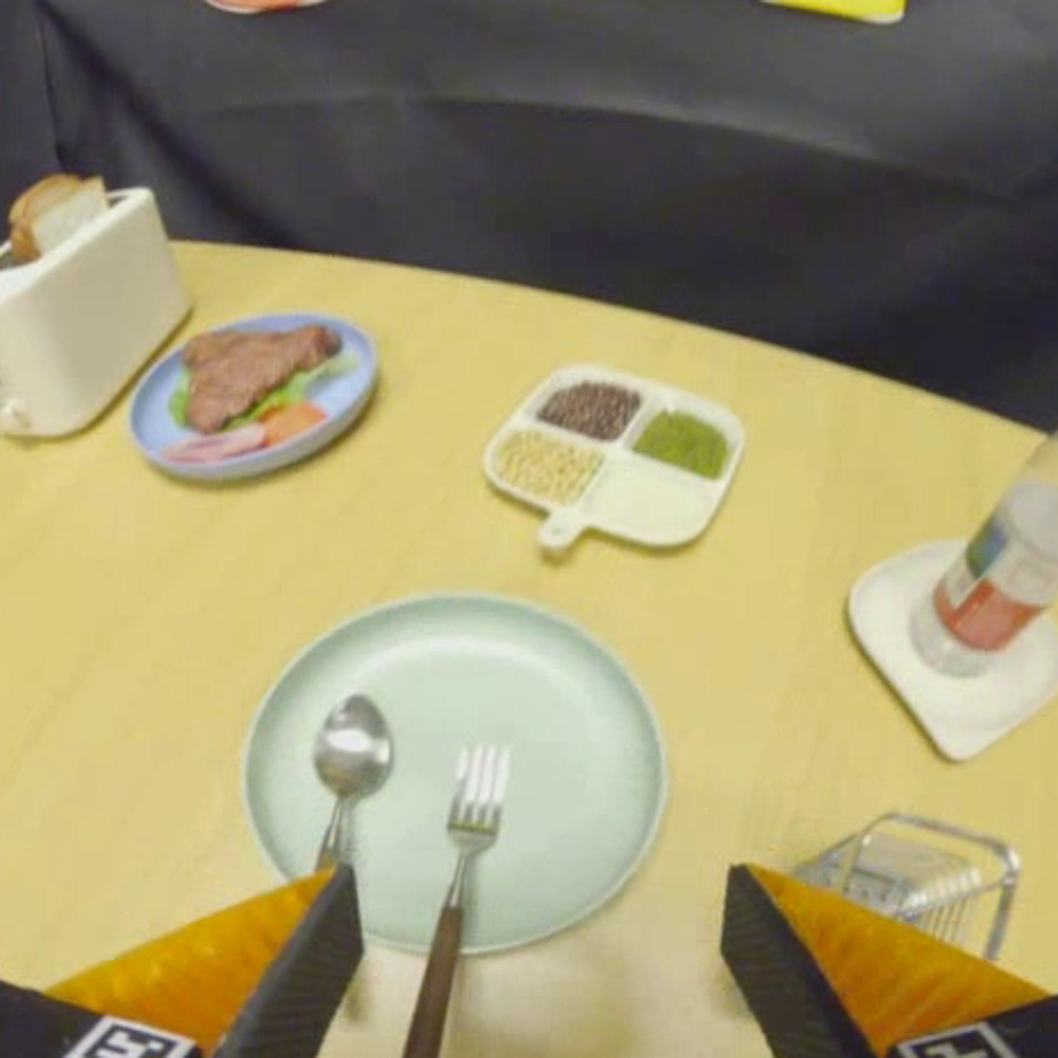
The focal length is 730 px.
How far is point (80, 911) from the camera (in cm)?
25.7
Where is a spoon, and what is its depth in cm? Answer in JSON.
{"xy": [346, 756], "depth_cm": 33.0}
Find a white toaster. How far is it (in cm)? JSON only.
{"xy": [64, 312], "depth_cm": 40.9}
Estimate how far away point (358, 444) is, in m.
0.506
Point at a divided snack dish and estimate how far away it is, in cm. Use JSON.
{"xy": [617, 453], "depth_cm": 49.5}
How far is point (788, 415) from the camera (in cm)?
56.6
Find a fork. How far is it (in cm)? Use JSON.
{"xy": [456, 893], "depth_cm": 28.6}
